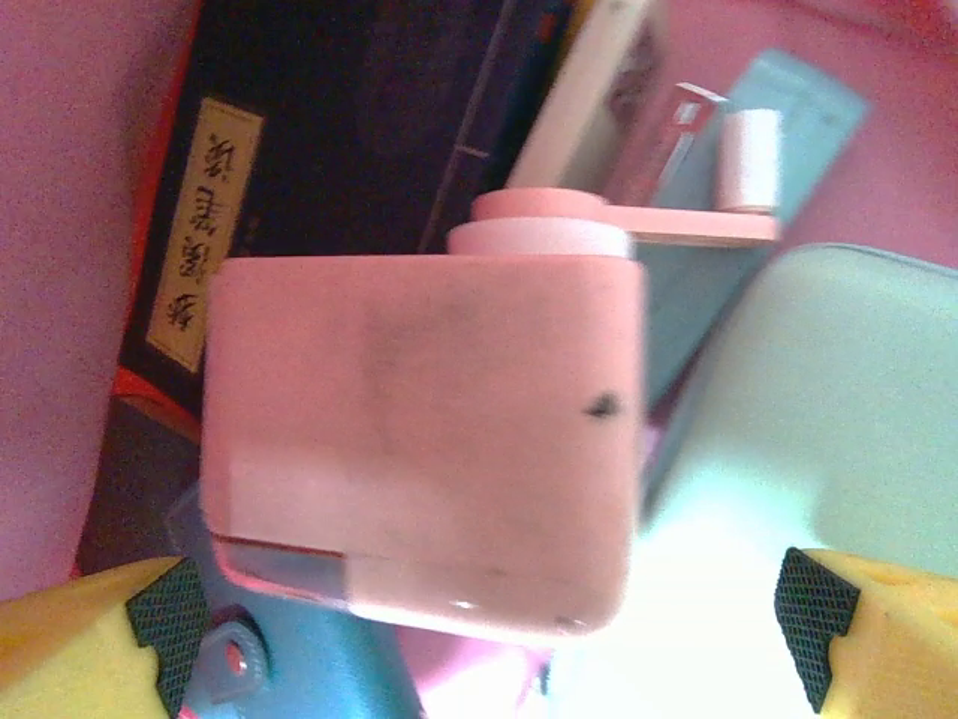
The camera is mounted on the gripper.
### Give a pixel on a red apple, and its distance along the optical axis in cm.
I'd need a view that shows the red apple, and this one doesn't.

### The gripper must shift which way to line up with the pale mint case seen at column 838, row 435, left or right?
right

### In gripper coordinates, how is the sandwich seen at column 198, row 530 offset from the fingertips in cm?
I'd need a view that shows the sandwich, and this one doesn't.

